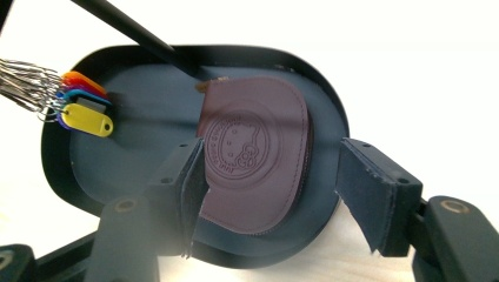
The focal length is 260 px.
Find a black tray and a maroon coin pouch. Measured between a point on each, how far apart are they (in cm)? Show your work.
Black tray: pixel (70, 170), depth ≈ 26.9 cm
Maroon coin pouch: pixel (255, 159), depth ≈ 17.2 cm
Difference across the image ≈ 19.6 cm
Depth difference = 26.9 − 17.2 = 9.7 cm
Total distance = √(difference across the image² + depth difference²) = √(19.6² + 9.7²) = 21.9 cm
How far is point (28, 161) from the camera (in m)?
0.303
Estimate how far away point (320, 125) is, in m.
0.180
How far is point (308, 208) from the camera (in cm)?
17.3
